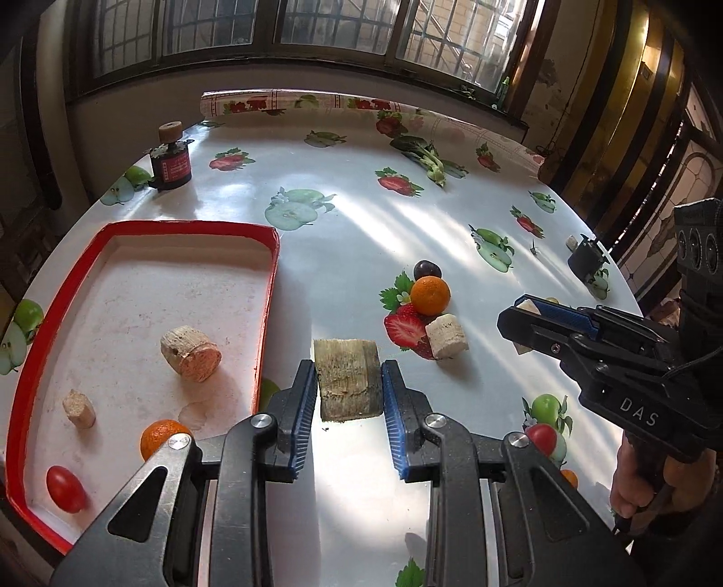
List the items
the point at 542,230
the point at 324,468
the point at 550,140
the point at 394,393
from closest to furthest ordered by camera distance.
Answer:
1. the point at 394,393
2. the point at 324,468
3. the point at 542,230
4. the point at 550,140

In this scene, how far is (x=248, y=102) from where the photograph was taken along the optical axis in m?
0.422

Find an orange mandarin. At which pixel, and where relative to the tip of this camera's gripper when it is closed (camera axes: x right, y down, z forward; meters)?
(430,295), offset (0.072, -0.036, 0.101)

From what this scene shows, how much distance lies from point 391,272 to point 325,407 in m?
0.191

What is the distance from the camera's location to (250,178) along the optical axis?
13.79 inches

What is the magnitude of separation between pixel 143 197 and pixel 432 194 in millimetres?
436

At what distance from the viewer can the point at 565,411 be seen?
0.204 meters

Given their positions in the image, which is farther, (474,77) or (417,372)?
(474,77)

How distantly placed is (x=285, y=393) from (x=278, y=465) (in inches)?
1.31

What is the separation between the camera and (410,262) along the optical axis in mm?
292

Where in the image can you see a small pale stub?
(79,409)

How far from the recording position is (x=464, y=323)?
253 mm

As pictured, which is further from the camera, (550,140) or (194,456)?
(550,140)

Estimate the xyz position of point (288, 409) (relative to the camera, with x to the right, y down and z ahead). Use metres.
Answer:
(-0.020, 0.038, 0.087)

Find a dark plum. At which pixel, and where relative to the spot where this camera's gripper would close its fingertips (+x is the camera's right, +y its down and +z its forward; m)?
(427, 270), offset (0.076, -0.060, 0.126)

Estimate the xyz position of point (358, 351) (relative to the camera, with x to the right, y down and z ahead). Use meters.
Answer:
(0.004, 0.023, 0.115)

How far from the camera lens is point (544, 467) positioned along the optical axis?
51mm

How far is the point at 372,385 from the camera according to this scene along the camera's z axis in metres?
0.111

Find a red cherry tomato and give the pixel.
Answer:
(66,489)

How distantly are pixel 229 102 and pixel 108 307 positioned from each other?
17.83 inches

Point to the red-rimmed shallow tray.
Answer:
(268, 279)

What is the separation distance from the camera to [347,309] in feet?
0.785
